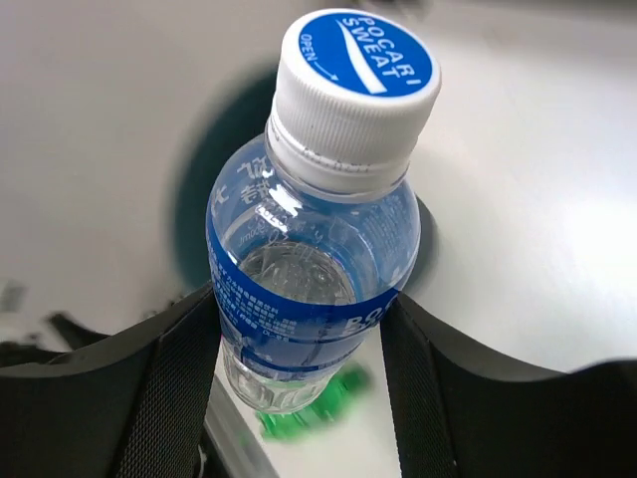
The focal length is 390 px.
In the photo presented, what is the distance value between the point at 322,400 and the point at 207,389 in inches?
14.70

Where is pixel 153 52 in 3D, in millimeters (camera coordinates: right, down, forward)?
(-244, -284, 570)

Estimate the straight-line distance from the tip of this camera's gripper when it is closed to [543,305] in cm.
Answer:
33.9

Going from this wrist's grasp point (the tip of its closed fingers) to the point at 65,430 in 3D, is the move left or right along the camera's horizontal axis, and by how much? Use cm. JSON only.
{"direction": "left", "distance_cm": 3.2}

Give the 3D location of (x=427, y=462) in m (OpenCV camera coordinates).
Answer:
(0.024, 0.048, 0.086)

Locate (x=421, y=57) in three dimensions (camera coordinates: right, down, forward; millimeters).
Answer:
(20, -37, 77)

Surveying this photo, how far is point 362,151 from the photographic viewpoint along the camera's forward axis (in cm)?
7.4

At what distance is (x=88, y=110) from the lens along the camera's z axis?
1.828 ft

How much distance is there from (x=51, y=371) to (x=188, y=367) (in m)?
0.05

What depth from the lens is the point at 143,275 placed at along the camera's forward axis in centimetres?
77.7

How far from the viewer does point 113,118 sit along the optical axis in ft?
1.92

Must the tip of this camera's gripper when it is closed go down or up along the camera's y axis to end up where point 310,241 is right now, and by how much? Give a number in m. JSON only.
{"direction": "up", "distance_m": 0.017}

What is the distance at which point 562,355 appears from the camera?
1.219 ft

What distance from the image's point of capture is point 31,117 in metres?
0.52

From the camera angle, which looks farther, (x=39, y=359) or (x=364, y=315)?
(x=39, y=359)

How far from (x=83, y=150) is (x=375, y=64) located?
636 millimetres

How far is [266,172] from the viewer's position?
91 mm

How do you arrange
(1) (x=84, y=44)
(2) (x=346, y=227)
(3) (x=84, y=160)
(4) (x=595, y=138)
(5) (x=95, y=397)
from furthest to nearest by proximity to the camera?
(3) (x=84, y=160) > (1) (x=84, y=44) > (4) (x=595, y=138) > (2) (x=346, y=227) > (5) (x=95, y=397)

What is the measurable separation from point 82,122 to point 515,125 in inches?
23.01

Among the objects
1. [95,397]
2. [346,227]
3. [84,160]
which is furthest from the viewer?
[84,160]

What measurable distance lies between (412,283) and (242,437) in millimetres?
362

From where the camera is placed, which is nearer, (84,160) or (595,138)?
(595,138)

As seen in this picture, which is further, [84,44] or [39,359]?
[84,44]

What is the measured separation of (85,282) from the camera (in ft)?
2.31

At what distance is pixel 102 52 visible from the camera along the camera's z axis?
53.0cm

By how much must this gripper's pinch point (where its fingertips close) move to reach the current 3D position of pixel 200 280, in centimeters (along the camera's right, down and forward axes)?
(-10.4, 1.7, 21.5)

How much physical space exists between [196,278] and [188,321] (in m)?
0.27
